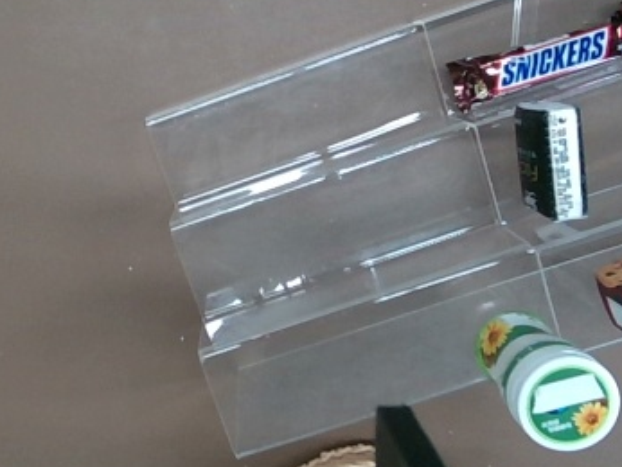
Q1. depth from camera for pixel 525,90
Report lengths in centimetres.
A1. Roughly 55.7 cm.

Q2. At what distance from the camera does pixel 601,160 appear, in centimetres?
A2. Around 60.8 cm.

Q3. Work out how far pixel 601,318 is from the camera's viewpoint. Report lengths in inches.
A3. That's 21.0 in.

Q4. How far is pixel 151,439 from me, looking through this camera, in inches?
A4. Somewhere near 25.2 in.

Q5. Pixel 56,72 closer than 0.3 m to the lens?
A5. No

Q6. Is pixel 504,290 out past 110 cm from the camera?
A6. No

